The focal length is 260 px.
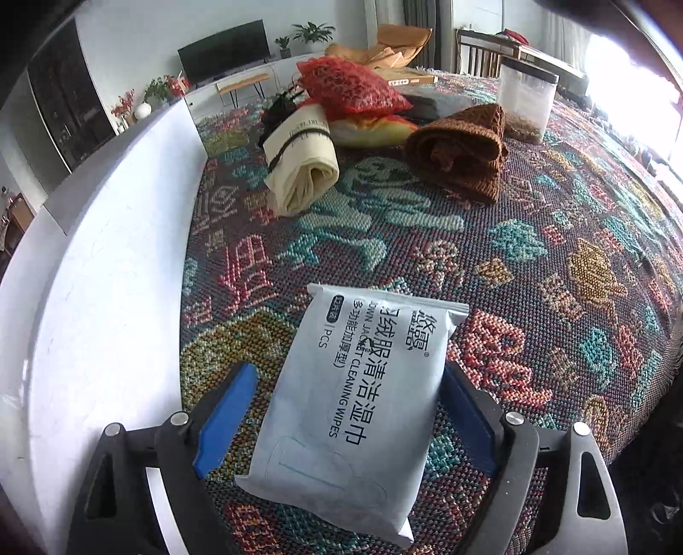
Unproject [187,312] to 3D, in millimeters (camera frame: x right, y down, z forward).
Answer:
(-109, 13, 157)

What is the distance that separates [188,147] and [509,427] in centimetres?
34.2

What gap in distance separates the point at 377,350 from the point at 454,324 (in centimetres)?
3.7

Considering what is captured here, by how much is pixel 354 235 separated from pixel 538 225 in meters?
0.157

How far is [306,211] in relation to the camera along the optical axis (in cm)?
19.6

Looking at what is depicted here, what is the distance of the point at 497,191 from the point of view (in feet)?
0.597

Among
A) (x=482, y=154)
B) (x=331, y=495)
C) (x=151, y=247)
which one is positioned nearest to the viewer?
(x=331, y=495)

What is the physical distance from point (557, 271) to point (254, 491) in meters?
0.229

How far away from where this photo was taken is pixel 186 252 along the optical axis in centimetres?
18.9

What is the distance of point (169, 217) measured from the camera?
0.549ft

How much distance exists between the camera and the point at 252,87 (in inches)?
72.41

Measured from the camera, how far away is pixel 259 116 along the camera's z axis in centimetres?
35.3

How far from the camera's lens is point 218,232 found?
7.71 inches

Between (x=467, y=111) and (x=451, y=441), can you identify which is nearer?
(x=451, y=441)

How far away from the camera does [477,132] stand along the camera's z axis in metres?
0.152

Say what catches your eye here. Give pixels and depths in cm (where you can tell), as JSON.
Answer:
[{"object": "black lid", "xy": [530, 69]}, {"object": "red net pouch", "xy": [347, 91]}, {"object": "brown knitted folded cloth", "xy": [462, 147], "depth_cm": 17.2}, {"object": "white curved board", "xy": [106, 265]}, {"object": "dark cord", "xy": [290, 140]}]

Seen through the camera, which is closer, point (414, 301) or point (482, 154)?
point (414, 301)

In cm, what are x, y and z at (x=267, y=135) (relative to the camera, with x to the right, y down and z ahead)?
(-8.8, -18.0, 25.2)
